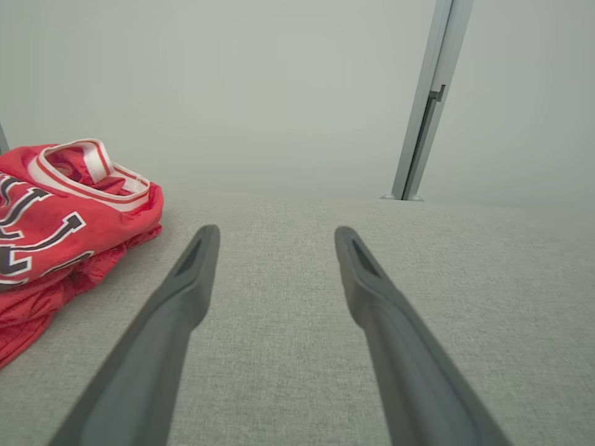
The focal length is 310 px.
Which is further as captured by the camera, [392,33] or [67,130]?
[67,130]

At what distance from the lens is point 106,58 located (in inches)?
24.39

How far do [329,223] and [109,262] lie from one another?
0.793ft

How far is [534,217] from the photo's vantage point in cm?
44.3

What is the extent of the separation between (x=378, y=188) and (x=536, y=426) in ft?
2.045

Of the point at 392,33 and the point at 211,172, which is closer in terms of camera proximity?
the point at 392,33

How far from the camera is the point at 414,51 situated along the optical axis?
61.0cm

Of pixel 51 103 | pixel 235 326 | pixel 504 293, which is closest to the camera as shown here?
pixel 235 326

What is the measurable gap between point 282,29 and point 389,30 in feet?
0.702

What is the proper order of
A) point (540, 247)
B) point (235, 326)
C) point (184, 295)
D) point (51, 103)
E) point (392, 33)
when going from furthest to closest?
1. point (51, 103)
2. point (392, 33)
3. point (540, 247)
4. point (235, 326)
5. point (184, 295)

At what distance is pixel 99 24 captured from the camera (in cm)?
58.5

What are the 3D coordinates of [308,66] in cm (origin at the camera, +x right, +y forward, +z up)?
(2.4, 62.8, 33.0)

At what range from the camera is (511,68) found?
0.623 metres

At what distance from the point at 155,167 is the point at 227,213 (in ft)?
1.516

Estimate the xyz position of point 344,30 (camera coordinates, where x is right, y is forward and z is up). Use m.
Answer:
(0.093, 0.593, 0.386)

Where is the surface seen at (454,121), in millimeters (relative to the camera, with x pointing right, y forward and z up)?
(353, 683, 228)

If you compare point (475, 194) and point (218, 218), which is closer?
point (218, 218)

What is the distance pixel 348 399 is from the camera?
0.198 meters

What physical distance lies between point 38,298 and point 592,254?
1.830 ft

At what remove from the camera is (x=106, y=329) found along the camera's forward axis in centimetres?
22.9

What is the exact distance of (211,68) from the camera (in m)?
0.631

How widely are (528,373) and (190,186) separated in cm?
73.8

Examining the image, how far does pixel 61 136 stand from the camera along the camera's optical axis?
70.5 cm
